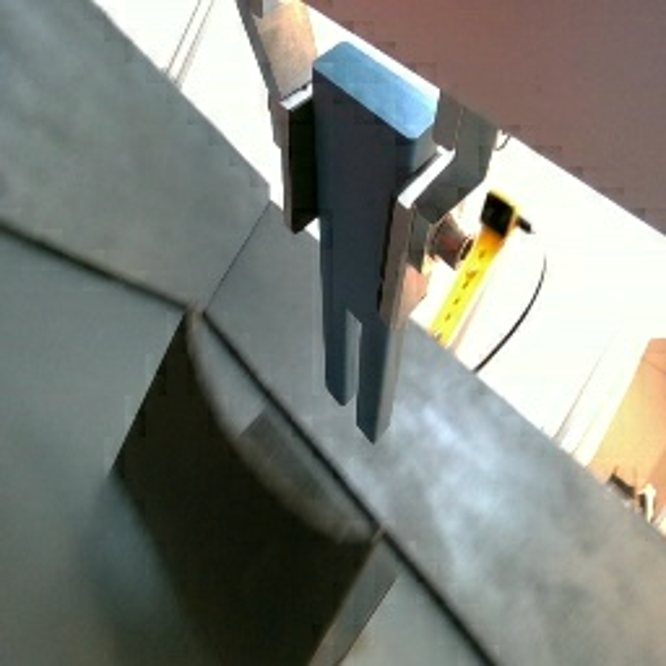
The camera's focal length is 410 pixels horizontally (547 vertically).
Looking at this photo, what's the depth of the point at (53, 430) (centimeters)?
19.5 centimeters.
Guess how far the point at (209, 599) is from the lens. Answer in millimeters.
168 millimeters.
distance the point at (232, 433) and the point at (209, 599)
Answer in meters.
0.052 meters.
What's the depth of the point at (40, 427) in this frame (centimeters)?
19.1 centimeters.
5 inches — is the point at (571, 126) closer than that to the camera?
Yes.
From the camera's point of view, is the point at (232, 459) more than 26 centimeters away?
No.
